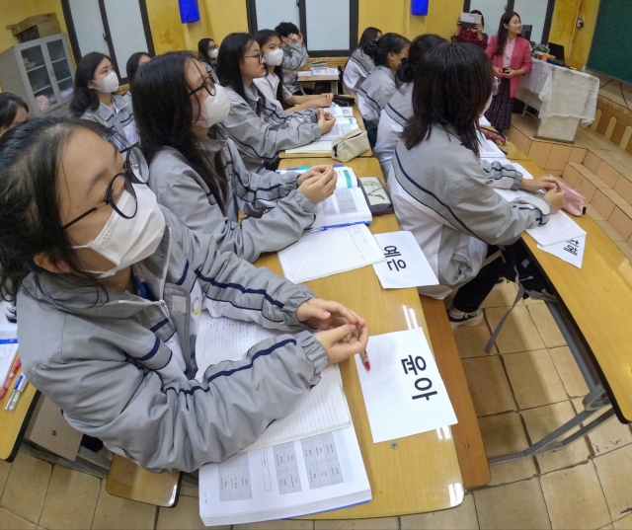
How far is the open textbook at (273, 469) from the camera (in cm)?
72.7
